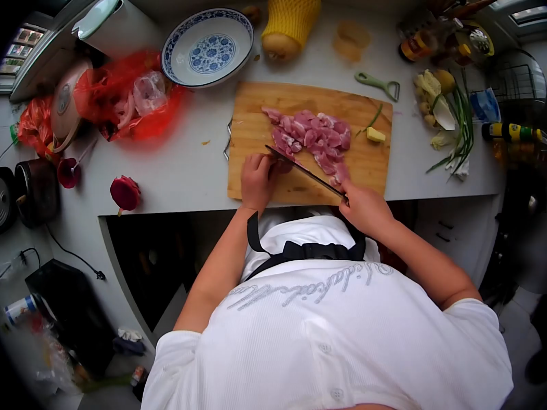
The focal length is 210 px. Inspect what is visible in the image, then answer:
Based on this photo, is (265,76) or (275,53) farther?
(265,76)

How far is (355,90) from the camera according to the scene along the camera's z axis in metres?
0.45

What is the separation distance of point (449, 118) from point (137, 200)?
33.74 inches

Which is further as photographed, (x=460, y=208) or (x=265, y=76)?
(x=460, y=208)

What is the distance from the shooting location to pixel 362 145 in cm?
45.8

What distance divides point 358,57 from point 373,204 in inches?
15.03

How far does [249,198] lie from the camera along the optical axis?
0.44 m

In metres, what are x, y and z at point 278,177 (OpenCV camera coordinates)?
(0.012, -0.061, 0.470)

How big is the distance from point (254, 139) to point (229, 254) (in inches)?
9.66

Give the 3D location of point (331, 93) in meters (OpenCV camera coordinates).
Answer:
(0.130, -0.260, 0.425)

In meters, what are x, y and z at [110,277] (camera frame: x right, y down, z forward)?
(-0.633, 0.273, 0.590)

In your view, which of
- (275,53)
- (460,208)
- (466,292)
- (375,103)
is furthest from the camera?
(460,208)

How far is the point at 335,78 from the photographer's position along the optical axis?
44.4 cm

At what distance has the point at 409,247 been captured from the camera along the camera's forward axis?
285 millimetres

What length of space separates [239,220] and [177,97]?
13.53 inches

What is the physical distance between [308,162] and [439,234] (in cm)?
107.3

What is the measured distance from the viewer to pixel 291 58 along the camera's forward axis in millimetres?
395

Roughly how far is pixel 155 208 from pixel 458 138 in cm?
89.3

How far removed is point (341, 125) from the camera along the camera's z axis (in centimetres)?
43.6

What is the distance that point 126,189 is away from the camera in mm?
439

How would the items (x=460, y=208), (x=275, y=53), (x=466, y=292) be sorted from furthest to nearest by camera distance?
(x=460, y=208), (x=275, y=53), (x=466, y=292)

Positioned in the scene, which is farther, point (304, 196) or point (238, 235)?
point (304, 196)

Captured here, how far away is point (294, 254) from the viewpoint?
0.33 metres
